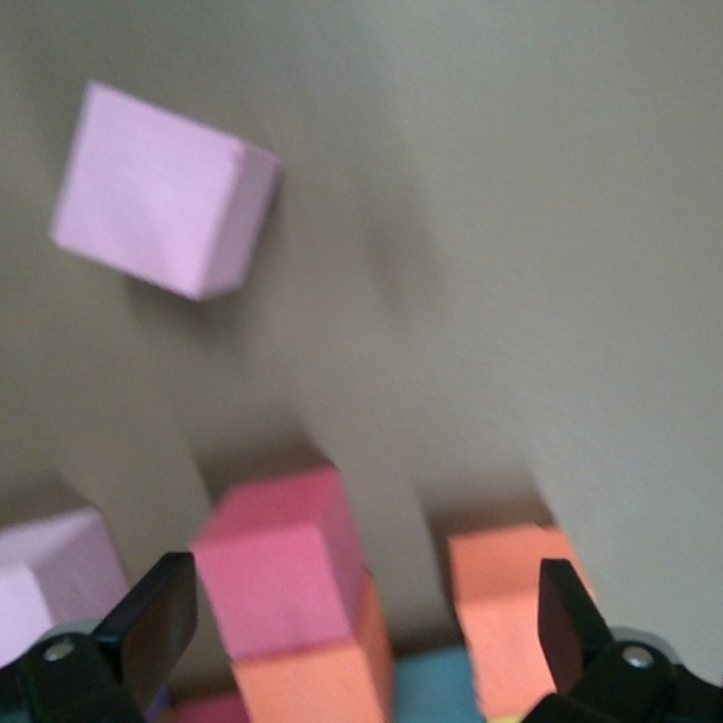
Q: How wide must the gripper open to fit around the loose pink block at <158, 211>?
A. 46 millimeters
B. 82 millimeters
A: B. 82 millimeters
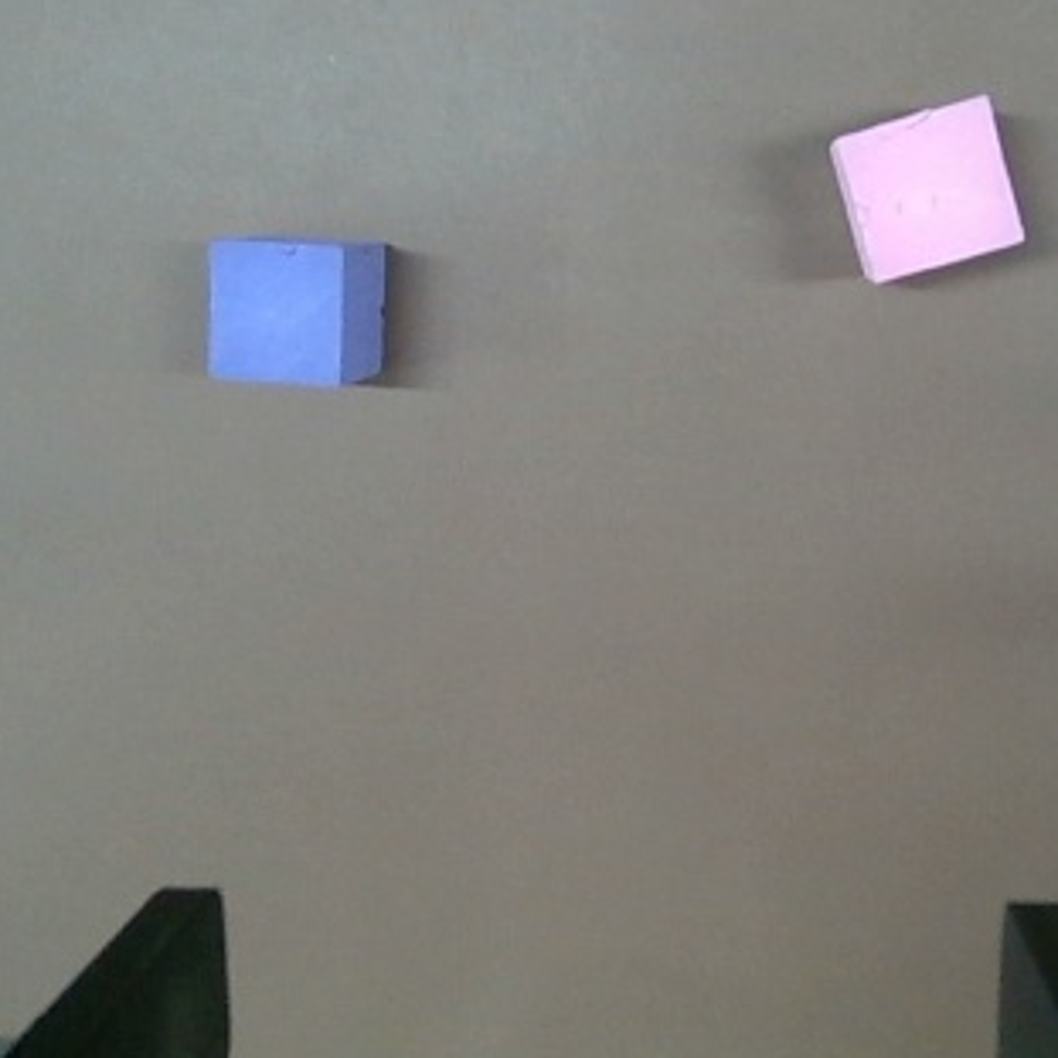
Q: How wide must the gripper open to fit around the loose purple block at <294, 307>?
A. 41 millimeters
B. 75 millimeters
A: B. 75 millimeters
